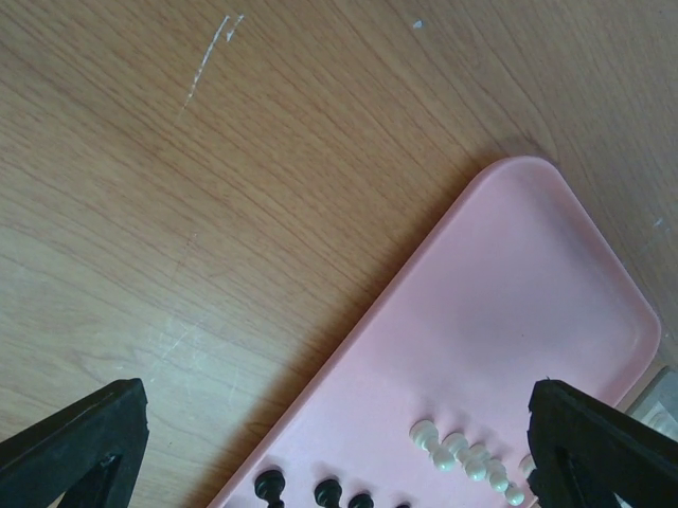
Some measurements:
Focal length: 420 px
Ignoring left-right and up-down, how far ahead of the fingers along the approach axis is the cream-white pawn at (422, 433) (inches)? 4.0 in.
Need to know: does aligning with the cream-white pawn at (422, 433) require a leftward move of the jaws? No.
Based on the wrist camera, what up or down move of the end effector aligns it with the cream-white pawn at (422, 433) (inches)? 4.8 in down.
